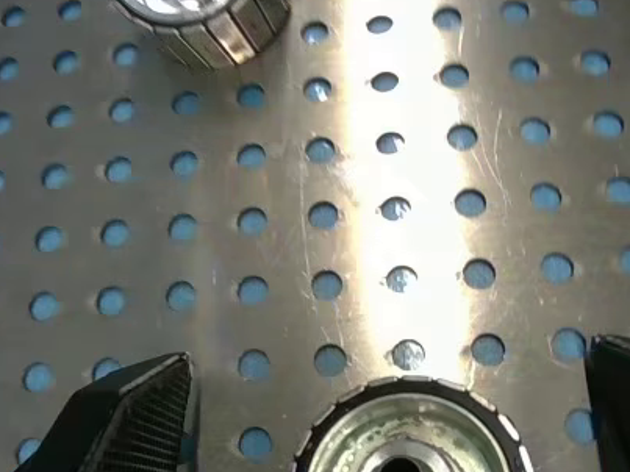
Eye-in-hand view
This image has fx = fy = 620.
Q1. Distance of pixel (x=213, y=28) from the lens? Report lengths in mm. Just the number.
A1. 131

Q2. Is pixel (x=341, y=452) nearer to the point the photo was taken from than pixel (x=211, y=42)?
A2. yep

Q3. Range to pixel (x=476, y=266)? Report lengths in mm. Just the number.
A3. 117

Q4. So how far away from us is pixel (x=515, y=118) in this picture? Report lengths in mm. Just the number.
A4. 127

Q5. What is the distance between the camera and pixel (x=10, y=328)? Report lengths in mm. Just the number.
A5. 128

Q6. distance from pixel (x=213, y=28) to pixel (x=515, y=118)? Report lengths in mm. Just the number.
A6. 65

